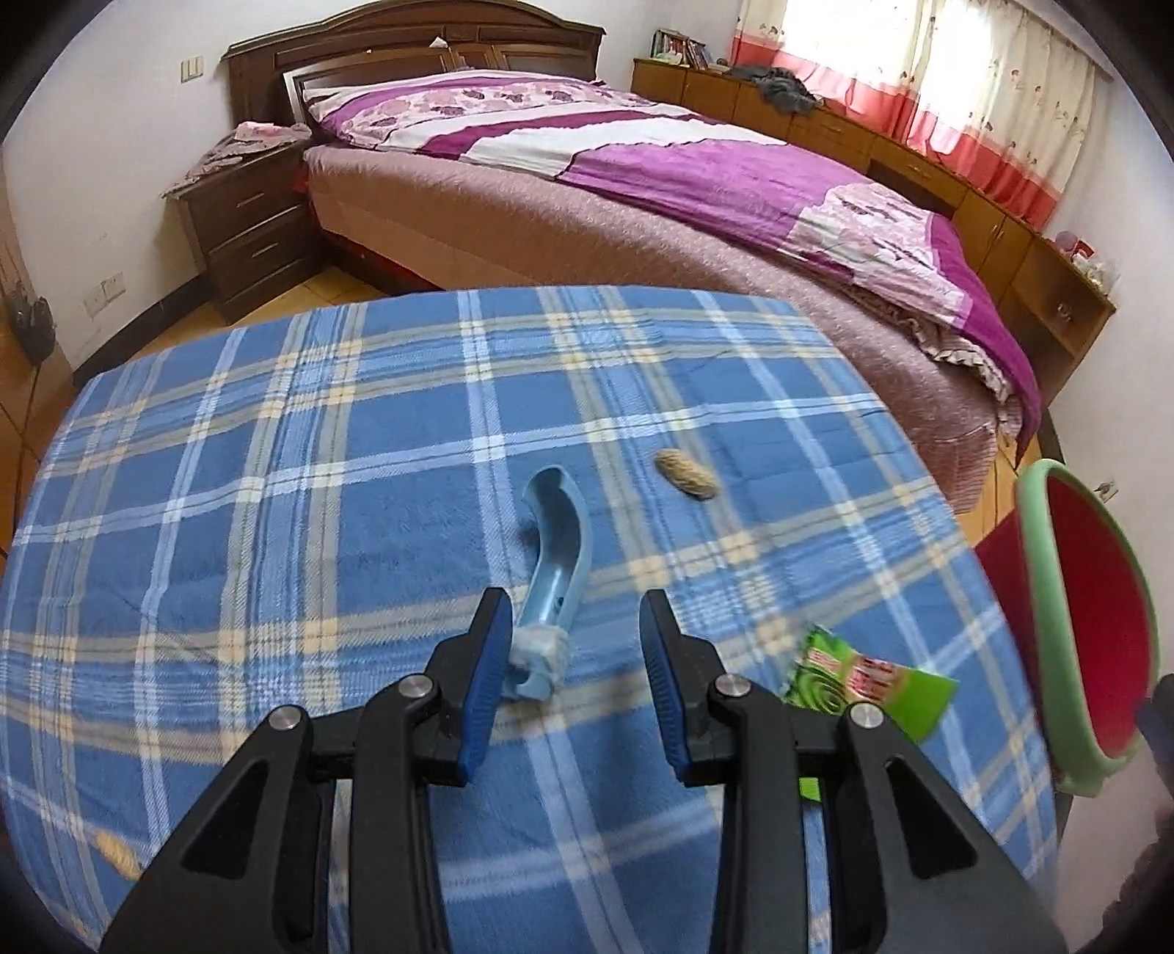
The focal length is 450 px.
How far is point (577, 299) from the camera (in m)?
0.255
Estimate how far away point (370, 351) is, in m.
0.210
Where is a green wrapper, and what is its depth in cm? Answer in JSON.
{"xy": [864, 680], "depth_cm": 12.9}
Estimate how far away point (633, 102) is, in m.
1.551
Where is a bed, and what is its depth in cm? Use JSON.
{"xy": [662, 169], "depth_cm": 63.7}
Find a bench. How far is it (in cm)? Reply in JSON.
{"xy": [292, 471], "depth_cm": 16.1}
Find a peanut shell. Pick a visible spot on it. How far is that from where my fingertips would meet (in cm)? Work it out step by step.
Where the fingertips would meet: pixel (581, 603), depth ≈ 13.1 cm
Peanut shell: pixel (684, 474), depth ≈ 17.8 cm
Forward = object depth − fingertip depth = 17.8 − 13.1 = 4.7 cm
Right of the fingertips ≈ 4.2 cm
Down from the fingertips ≈ -3.9 cm
Straight-line distance = √(forward² + right² + down²) = √(4.7² + 4.2² + (-3.9)²) = 7.4 cm
